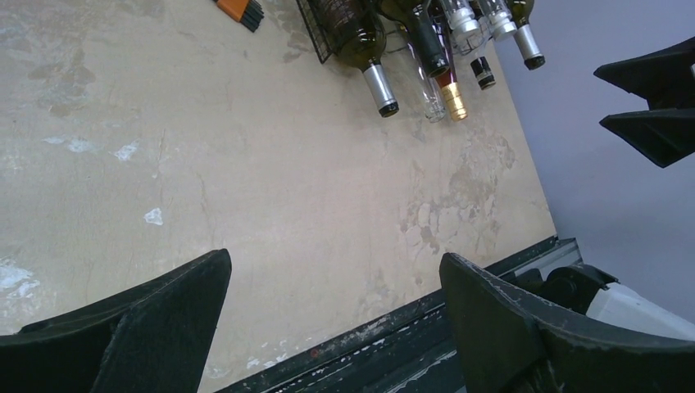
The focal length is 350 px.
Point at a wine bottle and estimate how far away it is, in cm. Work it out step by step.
Pixel: (356, 36)
Endpoints: (343, 62), (385, 42)
Span in pixels = √((385 − 343)² + (62 − 42)²) = 47 px
Actual span ≈ 6.5 cm
Distance from the camera = focal length × actual span ÷ span in pixels = 350 × 6.5 ÷ 47 = 48.4 cm
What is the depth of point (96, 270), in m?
0.31
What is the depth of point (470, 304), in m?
0.11
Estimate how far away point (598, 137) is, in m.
0.74
